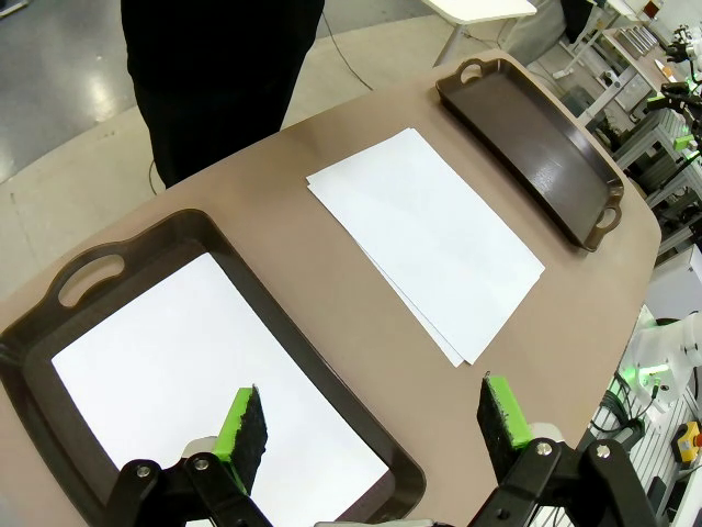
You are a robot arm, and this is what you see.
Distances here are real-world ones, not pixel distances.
distance from point (x=338, y=47) to point (x=83, y=349) is roughly two hundred sixteen centimetres
The range from the camera to point (x=83, y=349) is thirty-three centimetres.
Seen from the camera, of point (x=338, y=47) and point (x=341, y=336) the further one is point (x=338, y=47).
In the real scene, point (x=341, y=336) and point (x=440, y=203) are separated by twenty-four centimetres, point to point.
From the viewpoint of this photo, point (x=363, y=358) is forty-two centimetres away.
